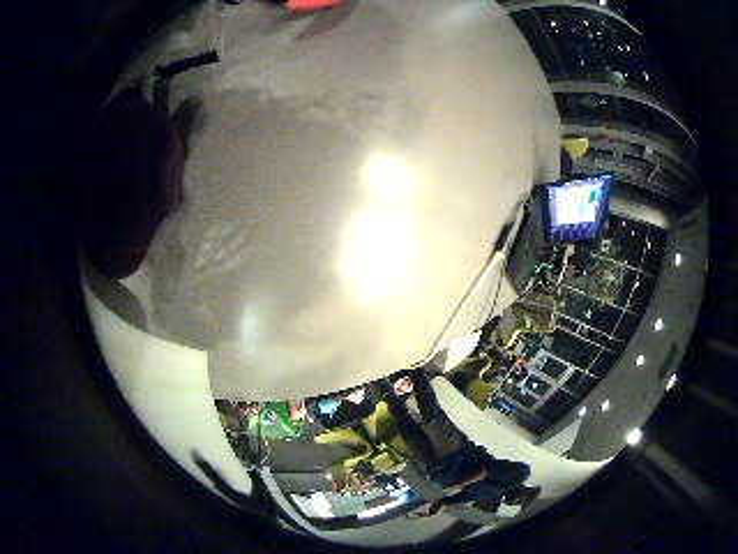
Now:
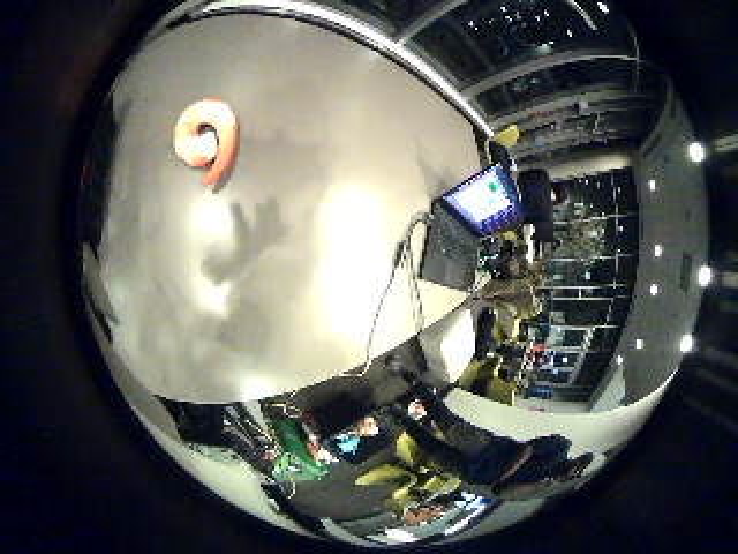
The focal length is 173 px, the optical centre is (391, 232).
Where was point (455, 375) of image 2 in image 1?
[450, 365]
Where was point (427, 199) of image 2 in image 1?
[530, 183]
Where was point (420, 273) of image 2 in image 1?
[509, 261]
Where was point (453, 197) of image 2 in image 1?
[554, 190]
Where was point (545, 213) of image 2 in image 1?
[594, 240]
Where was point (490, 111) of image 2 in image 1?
[560, 114]
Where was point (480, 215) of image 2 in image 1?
[564, 220]
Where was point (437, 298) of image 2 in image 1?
[503, 292]
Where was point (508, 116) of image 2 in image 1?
[577, 127]
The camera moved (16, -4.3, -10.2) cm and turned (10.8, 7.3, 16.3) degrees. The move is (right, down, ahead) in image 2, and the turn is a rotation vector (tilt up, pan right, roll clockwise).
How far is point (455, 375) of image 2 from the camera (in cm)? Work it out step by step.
Match in image 1: (450, 365)
Lens distortion: too large to triangulate
Estimated depth ≈ 121.2 cm
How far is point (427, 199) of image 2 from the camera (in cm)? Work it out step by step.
Match in image 1: (530, 183)
Lens distortion: too large to triangulate
Estimated depth ≈ 53.2 cm
